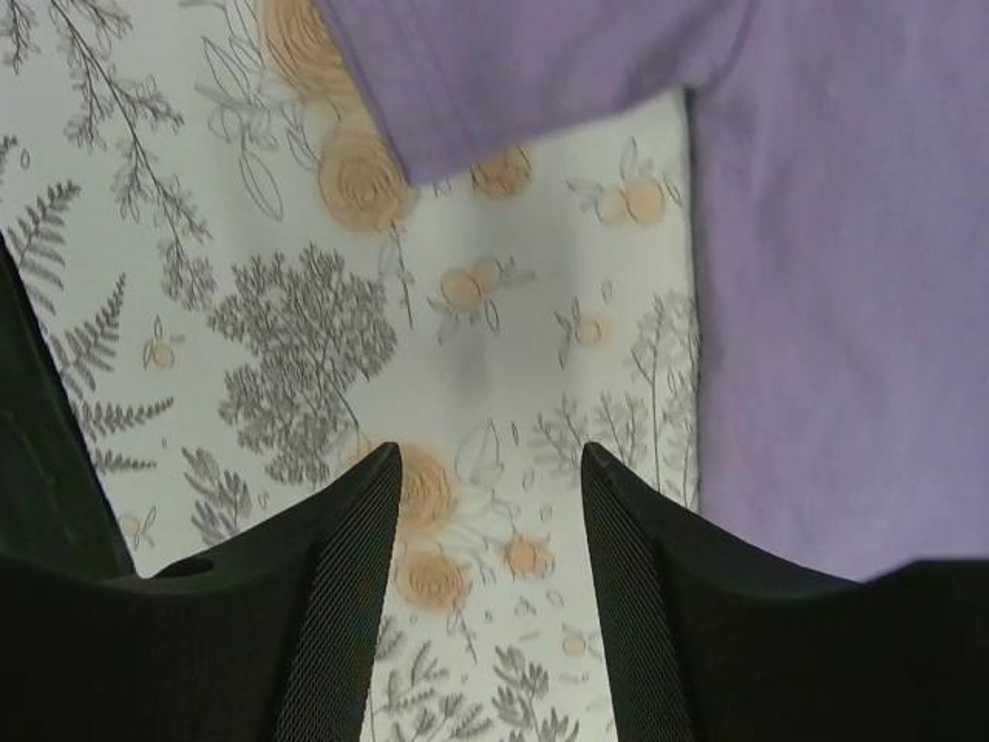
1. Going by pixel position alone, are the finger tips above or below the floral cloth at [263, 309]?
Below
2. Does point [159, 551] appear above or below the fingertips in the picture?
Below
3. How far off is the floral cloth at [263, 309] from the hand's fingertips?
Around 9.4 centimetres
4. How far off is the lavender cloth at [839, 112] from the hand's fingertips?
Around 13.4 centimetres
